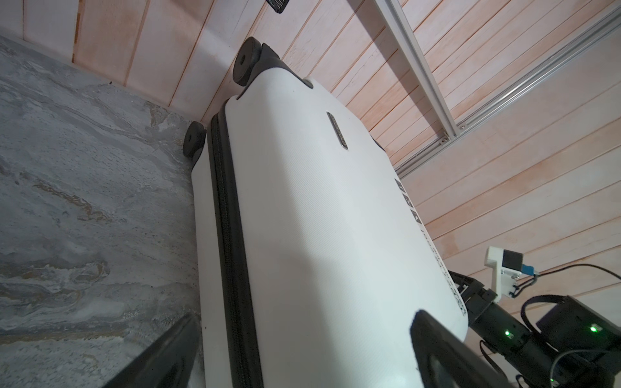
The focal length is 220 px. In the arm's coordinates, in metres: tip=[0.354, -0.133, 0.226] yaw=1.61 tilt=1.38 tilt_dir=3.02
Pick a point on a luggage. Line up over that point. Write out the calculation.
Luggage: at (322, 268)
Spot straight below the gripper: below the image
Error right in the image ≈ 0.033 m
Error up in the image ≈ 0.049 m
Image right, in the arm's axes = (cos(yaw), sin(yaw)) = (cos(1.61), sin(1.61)) = (-0.039, 0.999)
Image up, in the arm's axes = (-sin(yaw), cos(yaw)) = (-0.999, -0.039)
Move = error right · image right + error up · image up = 0.033 · (-0.039, 0.999) + 0.049 · (-0.999, -0.039) = (-0.050, 0.031) m
New position = tip + move = (0.354, -0.133) + (-0.050, 0.031) = (0.304, -0.102) m
Length of the move = √((-0.050)² + 0.031²) = 0.059 m
Lined up already (within 0.02 m)? 0.059 ≥ 0.02, so no
